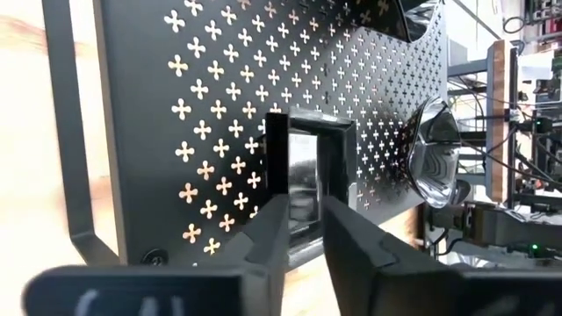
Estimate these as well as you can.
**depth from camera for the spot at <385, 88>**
Relative to the camera, the spot at <385, 88> sits at a depth of 22 centimeters.

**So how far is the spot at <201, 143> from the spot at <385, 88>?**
Measured in 3D, the distance from the spot at <201, 143> to the spot at <385, 88> is 16 centimeters.

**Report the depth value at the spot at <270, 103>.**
The spot at <270, 103> appears at a camera distance of 14 centimeters.

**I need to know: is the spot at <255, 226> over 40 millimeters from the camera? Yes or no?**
yes

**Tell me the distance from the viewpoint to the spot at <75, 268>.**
Seen from the camera, the spot at <75, 268> lies at a depth of 3 centimeters.

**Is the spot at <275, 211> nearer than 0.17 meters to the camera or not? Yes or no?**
yes

